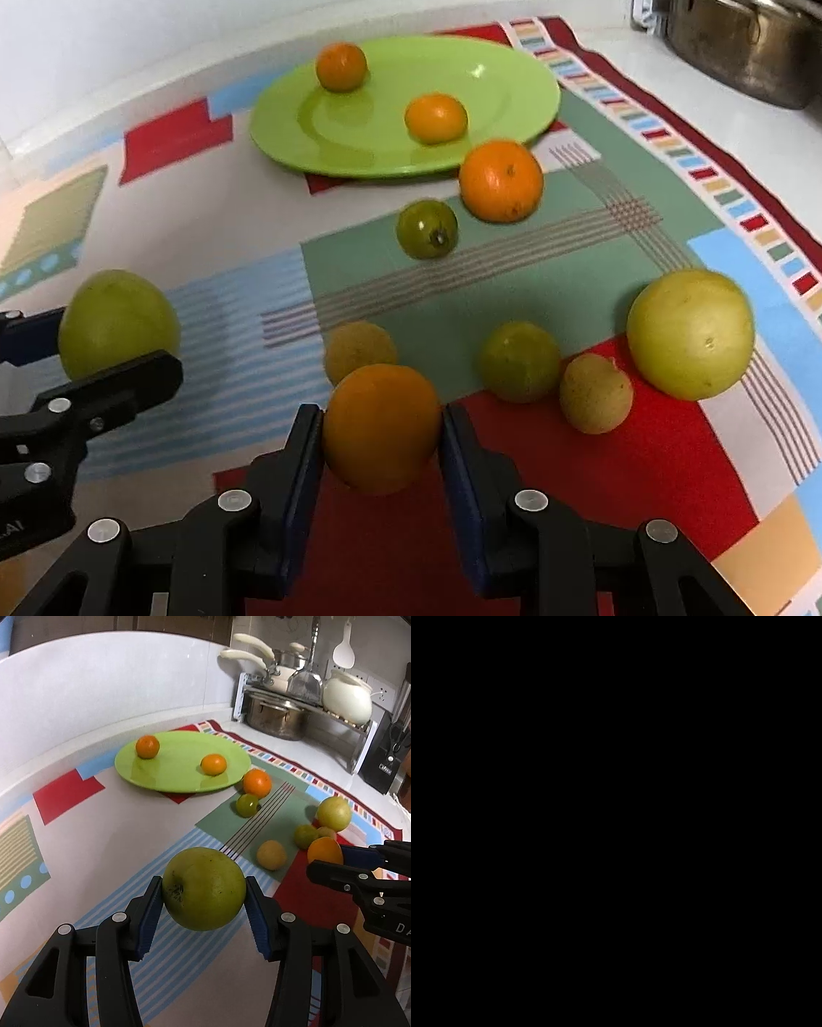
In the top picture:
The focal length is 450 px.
> Jaw opening for the small green fruit at <426, 228>, in m? Number only.
0.028
> Depth-wise, the green plate at <359, 139> or the small green fruit at <426, 228>: which comes first?
small green fruit
